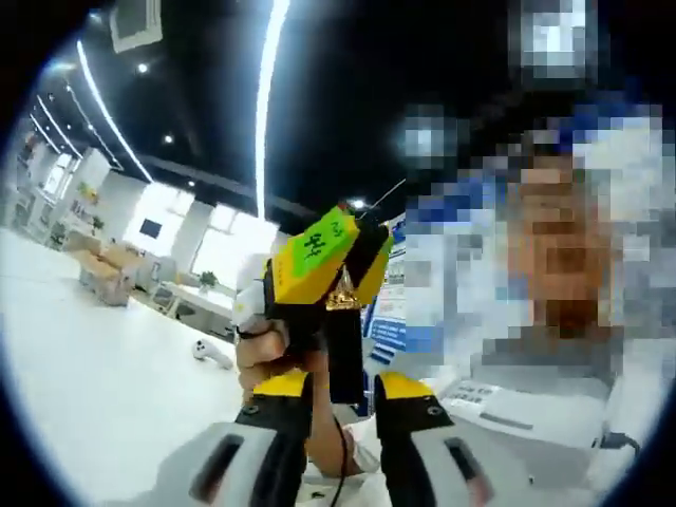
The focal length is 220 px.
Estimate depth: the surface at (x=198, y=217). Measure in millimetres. About 4573 mm.
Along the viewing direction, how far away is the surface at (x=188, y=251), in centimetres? About 432.1 cm.
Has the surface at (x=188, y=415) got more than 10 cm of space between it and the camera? Yes.
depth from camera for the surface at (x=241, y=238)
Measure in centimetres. About 490.5 cm.
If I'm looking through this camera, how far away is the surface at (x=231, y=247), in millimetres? About 4770 mm.
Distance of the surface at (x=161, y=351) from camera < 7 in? No.
